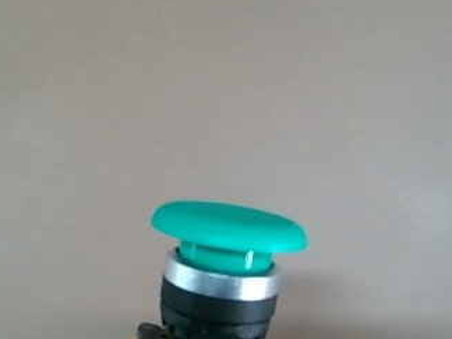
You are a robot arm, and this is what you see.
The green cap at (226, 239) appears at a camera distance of 5.0 inches.
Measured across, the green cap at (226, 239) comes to 0.7 inches.
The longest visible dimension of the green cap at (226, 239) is 1.4 inches.
